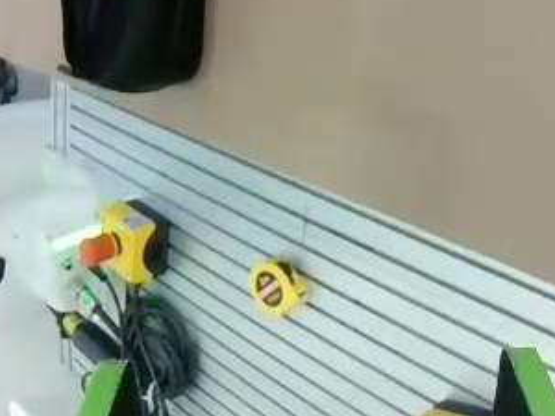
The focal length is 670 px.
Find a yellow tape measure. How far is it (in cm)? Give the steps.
Position in the image: (276, 283)
Edges: (260, 262), (291, 308)
Size in the image = √((291 - 260)² + (308 - 262)²) = 55 px
True size ≈ 5.8 cm
Distance = focal length · true size / size in the image = 670 · 5.8 / 55 = 70.7 cm
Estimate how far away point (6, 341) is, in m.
1.996
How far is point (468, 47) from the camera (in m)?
0.363
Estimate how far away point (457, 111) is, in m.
0.377
